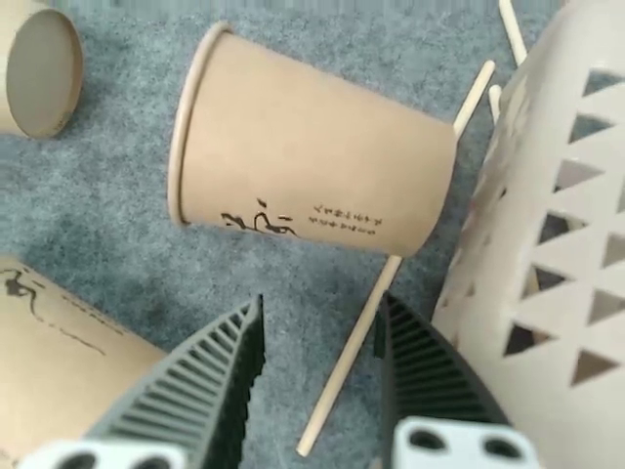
> From this vantage point, how far off is the paper cup in m? No need to be exact. Digits only.
0.14
> Would you mind estimating how wide the paper cup is in m? No need to be exact. Digits only.
0.06
> How long would the paper cup be if I held it up to a ruler in m? No need to be exact. Digits only.
0.09
